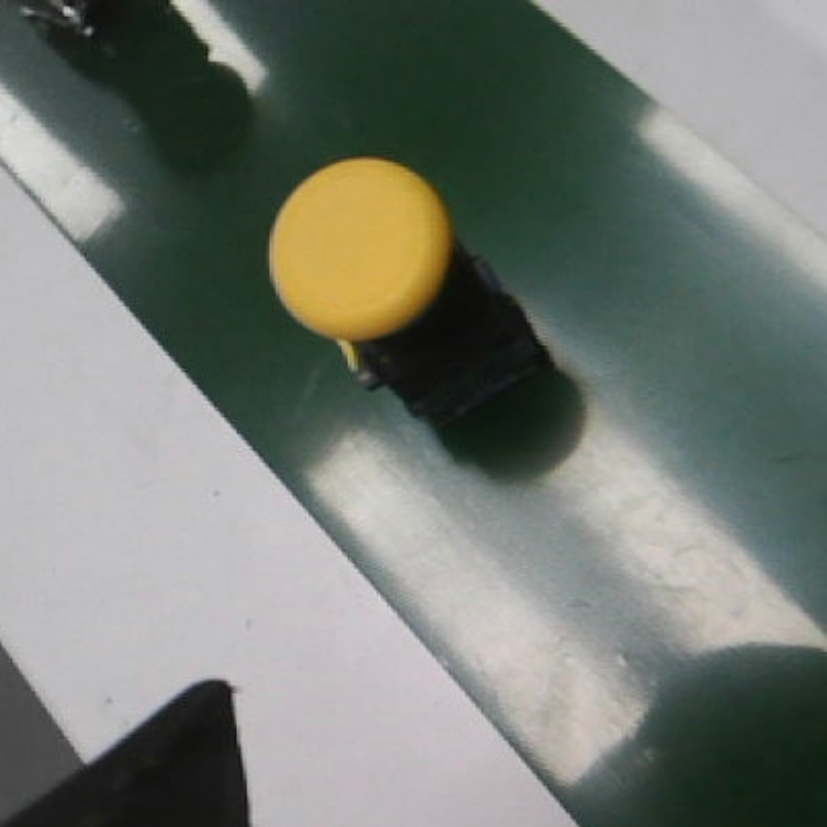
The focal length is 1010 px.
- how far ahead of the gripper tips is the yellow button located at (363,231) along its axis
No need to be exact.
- 0.09 meters
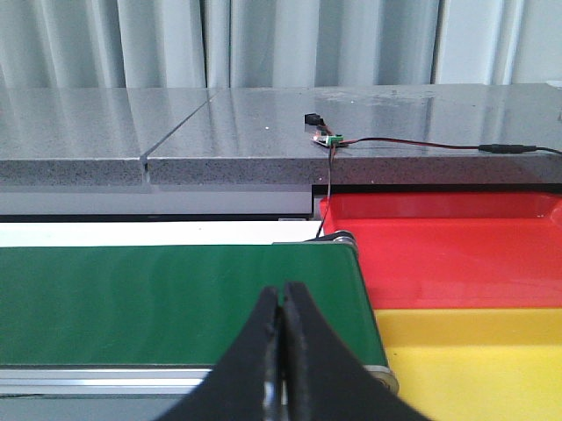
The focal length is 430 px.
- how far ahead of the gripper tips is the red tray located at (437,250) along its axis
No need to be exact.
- 0.37 meters
